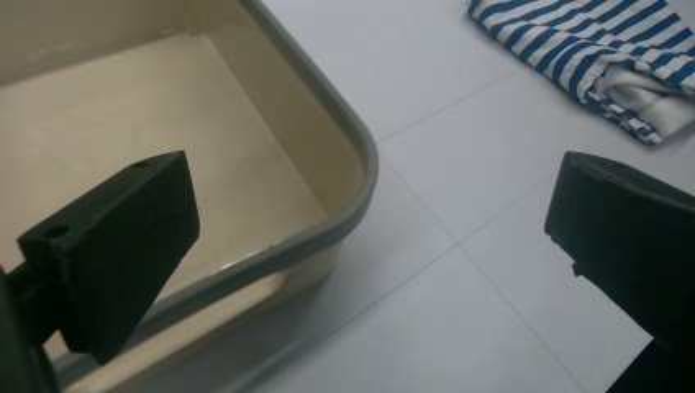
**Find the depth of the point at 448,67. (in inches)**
12.2

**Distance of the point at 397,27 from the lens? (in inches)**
13.1

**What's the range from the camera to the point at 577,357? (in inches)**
7.8

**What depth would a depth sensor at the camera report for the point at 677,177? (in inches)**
10.6

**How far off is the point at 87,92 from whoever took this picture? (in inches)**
10.2

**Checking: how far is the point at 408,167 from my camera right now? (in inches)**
10.0

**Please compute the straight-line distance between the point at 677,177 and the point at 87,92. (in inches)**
17.6

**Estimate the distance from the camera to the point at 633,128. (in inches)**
11.0

